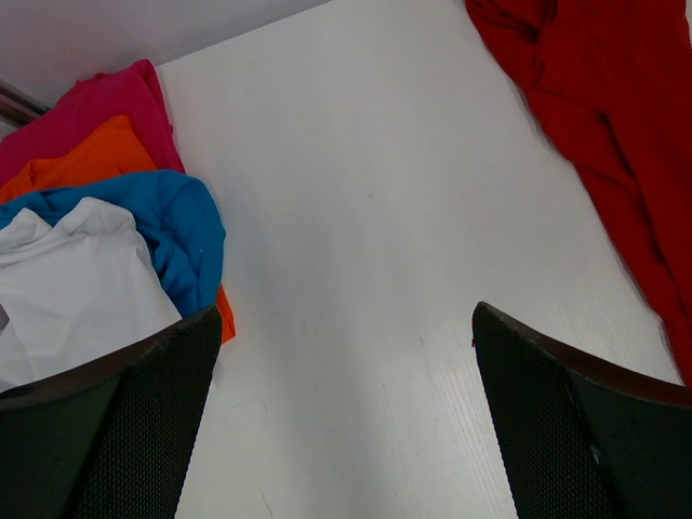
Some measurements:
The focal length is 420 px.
- Where does the white t-shirt near <82, 296> sit, left or right, with respect to the gripper?
- left
- how far ahead along the gripper direction is the orange t-shirt near <111, 151>
(Unit: cm)
- approx. 27.4 cm
- Camera view: the orange t-shirt near <111, 151> left or right of the gripper?
- left
- In the approach direction, what's the distance between the fingertips and the white t-shirt near <82, 296>, in cm?
- approx. 13.1 cm
